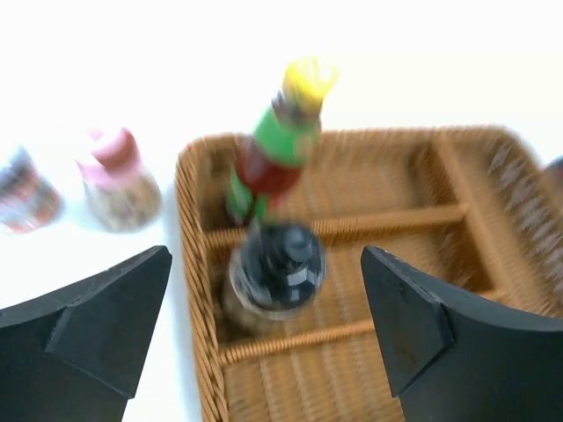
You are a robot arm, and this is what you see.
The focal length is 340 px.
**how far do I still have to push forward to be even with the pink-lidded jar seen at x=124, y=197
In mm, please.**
It's 102 mm.

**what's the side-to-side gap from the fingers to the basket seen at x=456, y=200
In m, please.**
Close to 0.189 m to the right.

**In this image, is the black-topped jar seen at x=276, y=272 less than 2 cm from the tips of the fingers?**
no

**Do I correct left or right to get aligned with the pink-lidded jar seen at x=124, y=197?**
The answer is left.

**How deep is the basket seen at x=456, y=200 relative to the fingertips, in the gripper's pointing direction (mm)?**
150 mm more.

